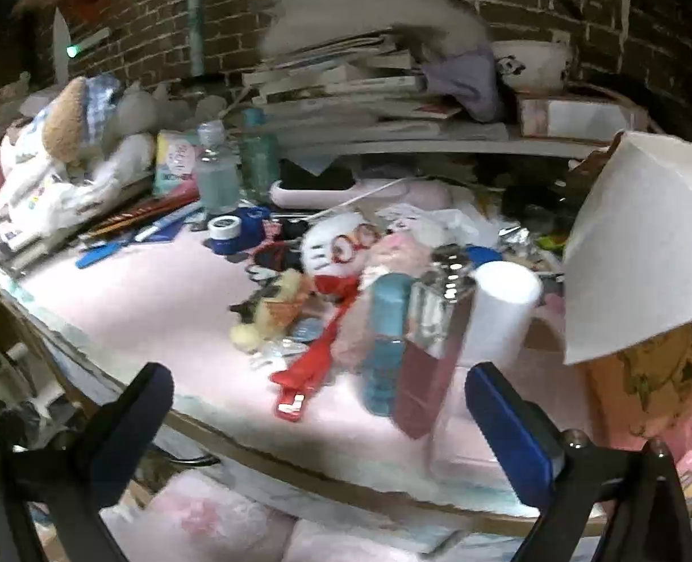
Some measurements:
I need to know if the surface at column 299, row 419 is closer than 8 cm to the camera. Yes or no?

No

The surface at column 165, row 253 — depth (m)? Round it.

Approximately 0.31 m.

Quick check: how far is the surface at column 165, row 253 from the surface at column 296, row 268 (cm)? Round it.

Roughly 15 cm in a straight line.

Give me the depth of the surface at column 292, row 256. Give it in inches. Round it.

The surface at column 292, row 256 sits about 10 in away.

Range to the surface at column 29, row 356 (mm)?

1093 mm, roughly.

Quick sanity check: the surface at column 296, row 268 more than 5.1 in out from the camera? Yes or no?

Yes

